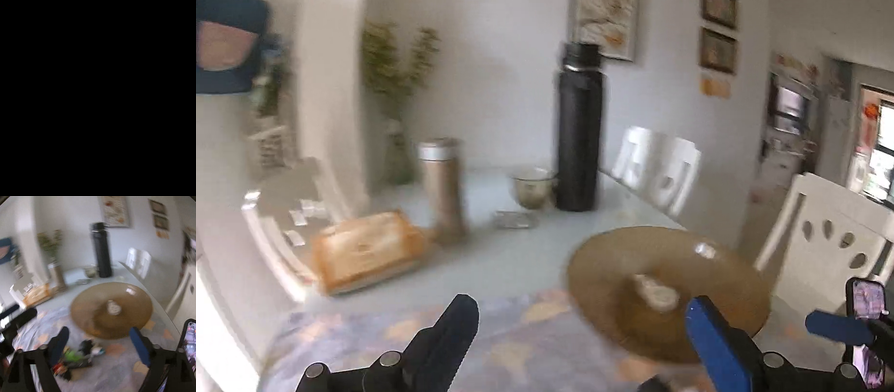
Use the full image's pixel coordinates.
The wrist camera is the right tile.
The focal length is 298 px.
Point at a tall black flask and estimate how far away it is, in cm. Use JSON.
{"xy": [577, 131], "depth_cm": 62.0}
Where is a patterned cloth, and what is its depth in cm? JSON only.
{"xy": [356, 343], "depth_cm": 27.5}
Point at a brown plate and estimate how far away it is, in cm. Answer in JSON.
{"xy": [630, 272], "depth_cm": 45.2}
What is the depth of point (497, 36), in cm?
84.0
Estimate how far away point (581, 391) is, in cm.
27.3
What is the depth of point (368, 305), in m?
0.343
